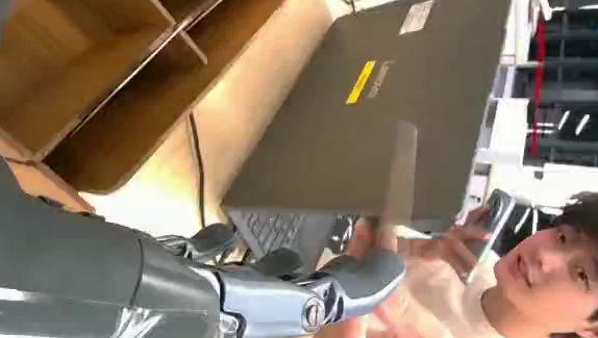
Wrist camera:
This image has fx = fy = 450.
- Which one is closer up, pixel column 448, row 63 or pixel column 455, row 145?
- Pixel column 455, row 145
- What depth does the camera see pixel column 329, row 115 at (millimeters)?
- 494mm
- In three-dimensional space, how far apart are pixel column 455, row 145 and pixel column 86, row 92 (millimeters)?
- 278mm
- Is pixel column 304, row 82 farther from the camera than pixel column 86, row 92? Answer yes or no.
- Yes
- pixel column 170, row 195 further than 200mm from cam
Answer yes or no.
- Yes
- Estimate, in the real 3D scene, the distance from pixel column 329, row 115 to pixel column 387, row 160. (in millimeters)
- 117mm
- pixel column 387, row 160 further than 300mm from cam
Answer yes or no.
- Yes
